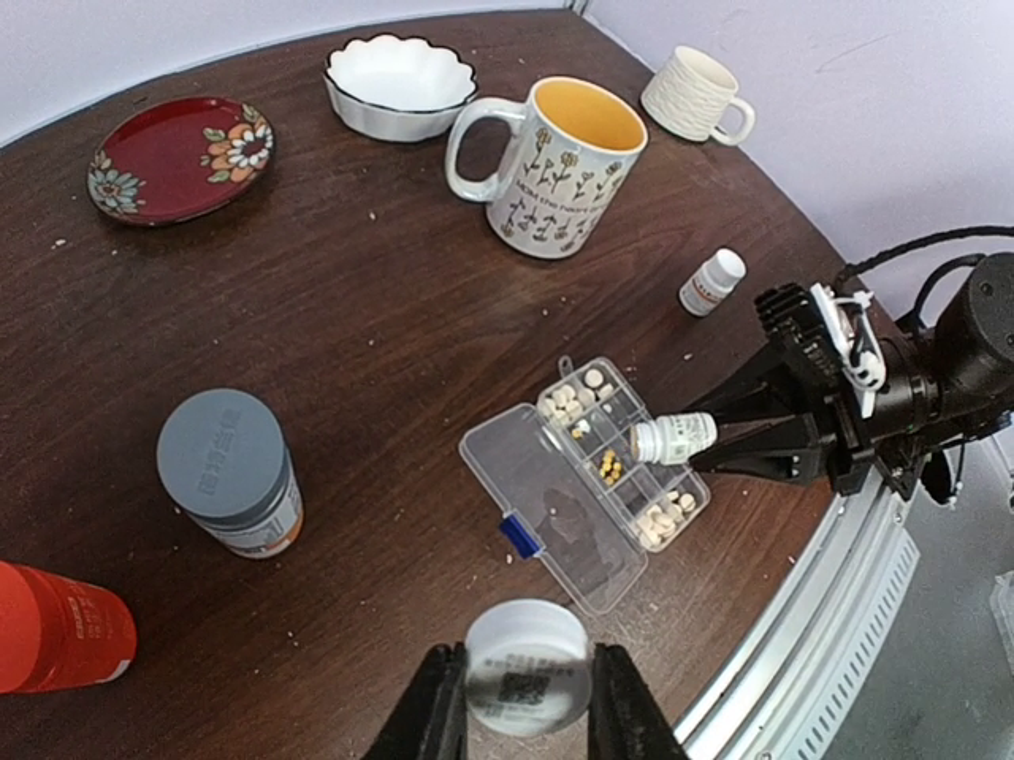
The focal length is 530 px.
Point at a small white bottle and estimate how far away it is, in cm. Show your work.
Position in the image: (723, 269)
Endpoints: (698, 269), (725, 296)
Apparent size = sqrt((725 - 698)**2 + (296 - 269)**2) = 38 px
Real size ~ 3.1 cm
Depth = focal length * real size / apparent size = 530 * 3.1 / 38 = 43.2 cm
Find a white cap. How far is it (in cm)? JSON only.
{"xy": [529, 661], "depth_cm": 8.3}
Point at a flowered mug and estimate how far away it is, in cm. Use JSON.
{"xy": [555, 178], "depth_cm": 33.4}
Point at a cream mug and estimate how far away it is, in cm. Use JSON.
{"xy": [691, 91], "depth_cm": 52.5}
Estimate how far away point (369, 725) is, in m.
0.238
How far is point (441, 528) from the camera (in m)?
0.300
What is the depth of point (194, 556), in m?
0.246
